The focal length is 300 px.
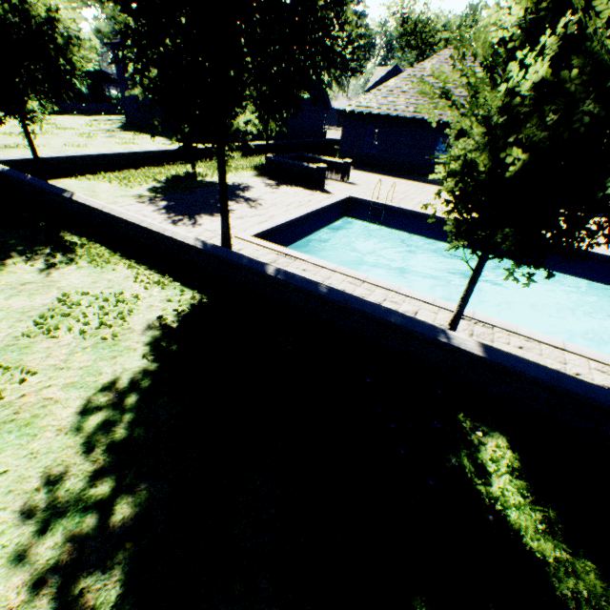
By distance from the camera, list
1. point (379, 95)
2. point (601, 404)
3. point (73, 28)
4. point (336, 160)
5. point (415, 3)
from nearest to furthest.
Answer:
point (601, 404), point (73, 28), point (336, 160), point (379, 95), point (415, 3)

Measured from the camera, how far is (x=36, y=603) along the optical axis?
2.45m

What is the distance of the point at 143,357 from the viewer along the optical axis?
474 cm

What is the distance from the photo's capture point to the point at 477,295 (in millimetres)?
11797

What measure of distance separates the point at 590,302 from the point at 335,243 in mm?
10496

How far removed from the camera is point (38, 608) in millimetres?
2424

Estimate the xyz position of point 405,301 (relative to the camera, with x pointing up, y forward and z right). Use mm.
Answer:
(76, 6930, 2285)

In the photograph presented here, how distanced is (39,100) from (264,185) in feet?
27.8

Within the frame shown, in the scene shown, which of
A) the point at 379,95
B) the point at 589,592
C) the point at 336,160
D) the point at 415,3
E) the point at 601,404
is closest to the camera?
the point at 589,592

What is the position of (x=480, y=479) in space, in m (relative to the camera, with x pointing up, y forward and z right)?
(-2.07, 3.60, 2.08)

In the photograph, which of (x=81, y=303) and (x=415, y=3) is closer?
(x=81, y=303)

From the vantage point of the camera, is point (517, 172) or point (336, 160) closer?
point (517, 172)

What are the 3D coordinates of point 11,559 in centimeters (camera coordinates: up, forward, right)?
(-222, 265, -255)

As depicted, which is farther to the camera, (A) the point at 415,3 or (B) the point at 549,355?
(A) the point at 415,3

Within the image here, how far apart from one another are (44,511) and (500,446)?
5.18 metres

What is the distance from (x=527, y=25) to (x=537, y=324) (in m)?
9.28

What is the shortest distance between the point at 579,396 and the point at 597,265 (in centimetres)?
1050

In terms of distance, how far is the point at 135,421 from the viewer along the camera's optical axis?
12.6 feet

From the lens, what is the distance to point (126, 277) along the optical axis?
6711 millimetres

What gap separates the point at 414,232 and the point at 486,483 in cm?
1211

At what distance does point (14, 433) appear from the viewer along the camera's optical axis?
359 centimetres

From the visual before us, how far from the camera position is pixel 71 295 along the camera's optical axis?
5961 millimetres

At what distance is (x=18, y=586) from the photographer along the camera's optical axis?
2518 mm
